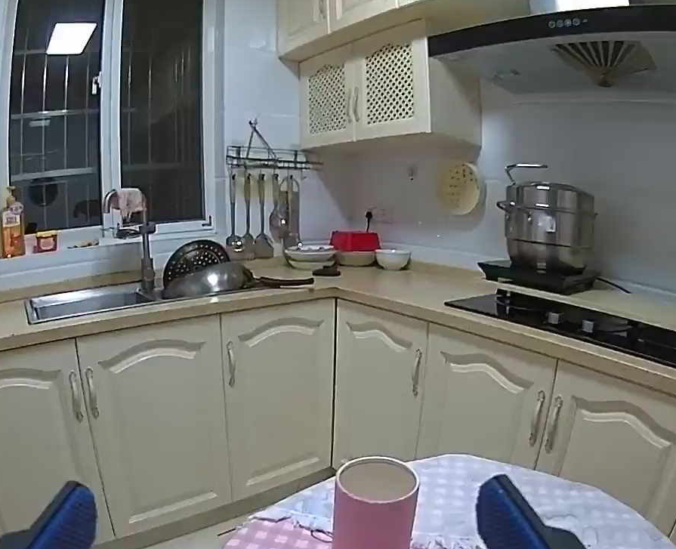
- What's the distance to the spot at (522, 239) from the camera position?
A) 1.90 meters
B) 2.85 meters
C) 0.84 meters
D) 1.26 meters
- D)
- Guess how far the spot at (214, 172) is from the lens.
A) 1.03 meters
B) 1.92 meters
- B)
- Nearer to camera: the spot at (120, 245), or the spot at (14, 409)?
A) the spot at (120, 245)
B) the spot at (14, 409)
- B)
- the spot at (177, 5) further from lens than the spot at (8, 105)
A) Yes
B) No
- A)
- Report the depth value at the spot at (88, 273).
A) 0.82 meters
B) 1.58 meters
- B)
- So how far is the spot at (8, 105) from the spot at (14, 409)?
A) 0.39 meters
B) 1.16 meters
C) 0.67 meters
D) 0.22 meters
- B)
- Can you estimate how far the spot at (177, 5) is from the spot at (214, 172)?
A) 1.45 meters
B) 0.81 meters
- B)
